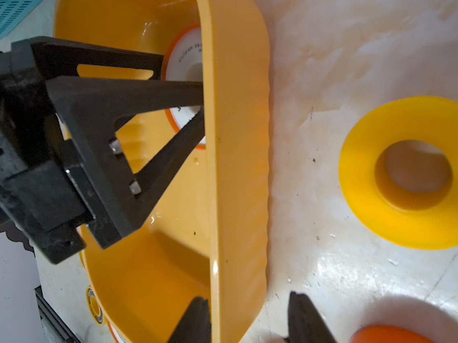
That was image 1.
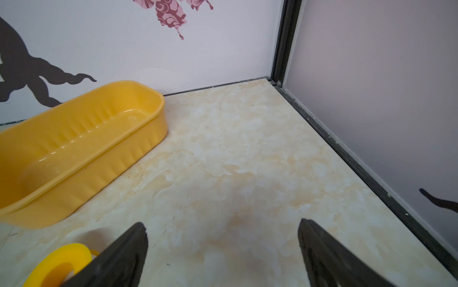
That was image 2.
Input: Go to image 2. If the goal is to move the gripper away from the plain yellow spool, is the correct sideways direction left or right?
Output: right
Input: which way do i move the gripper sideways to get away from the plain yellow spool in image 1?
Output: left
